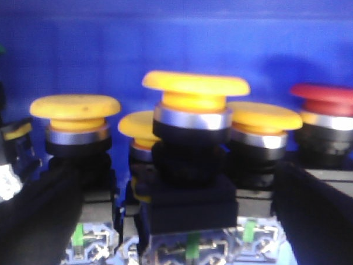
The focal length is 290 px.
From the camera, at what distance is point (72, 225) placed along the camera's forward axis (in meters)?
0.09

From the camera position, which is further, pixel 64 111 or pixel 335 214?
pixel 64 111

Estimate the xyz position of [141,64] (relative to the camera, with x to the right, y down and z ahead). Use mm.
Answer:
(-18, -36, 149)

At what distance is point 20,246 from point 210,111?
0.06 metres

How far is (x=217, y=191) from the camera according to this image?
0.313 ft

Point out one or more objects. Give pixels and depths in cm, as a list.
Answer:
- red button (329, 98): 12.4 cm

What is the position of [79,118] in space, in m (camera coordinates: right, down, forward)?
(-0.038, -0.005, 0.112)

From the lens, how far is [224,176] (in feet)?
0.35

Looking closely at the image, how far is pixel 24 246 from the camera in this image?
0.226ft

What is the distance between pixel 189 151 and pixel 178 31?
75 millimetres

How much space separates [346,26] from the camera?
15.1 cm

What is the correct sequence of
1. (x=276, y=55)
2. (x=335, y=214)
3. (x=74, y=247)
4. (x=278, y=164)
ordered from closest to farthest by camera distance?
(x=335, y=214) → (x=278, y=164) → (x=74, y=247) → (x=276, y=55)

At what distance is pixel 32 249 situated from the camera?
73mm

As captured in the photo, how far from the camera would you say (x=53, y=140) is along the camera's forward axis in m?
0.12

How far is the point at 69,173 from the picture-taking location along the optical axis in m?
0.09

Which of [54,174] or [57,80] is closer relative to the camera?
[54,174]

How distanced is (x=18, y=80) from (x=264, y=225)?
0.14 metres

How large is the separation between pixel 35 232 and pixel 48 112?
0.05 metres
